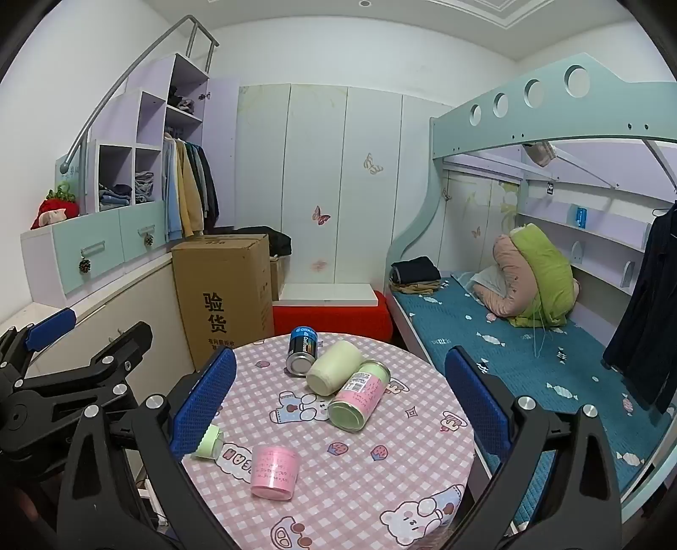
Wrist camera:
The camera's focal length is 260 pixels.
Prompt: What's the camera's distance to the pink cup at pixel [274, 472]? Spell it out.
Response: Twenty-five centimetres.

Prompt: How far do you reckon the pink cup at pixel [274, 472] is from the small green cup at pixel [208, 442]? Spell it out.
Response: Eleven centimetres.

Prompt: Is the pink checked cloth at pixel [381, 474] less than 16 centimetres away from where the picture was taken?
Response: No.

Prompt: which is nearer, the tall cardboard box at pixel [227, 296] or the blue can at pixel [301, 350]
Response: The blue can.

Prompt: Check whether the cream cup at pixel [334, 367] lies at a greater depth than the surface at [424, 121].
Response: No.

Prompt: The blue mattress at pixel [508, 339] and the surface at [412, 258]: which is further from the camera?
Response: The surface at [412, 258].

Prompt: How much distance separates the camera from the small green cup at pixel [208, 442]? Spell it out.
Response: Twenty-nine centimetres.

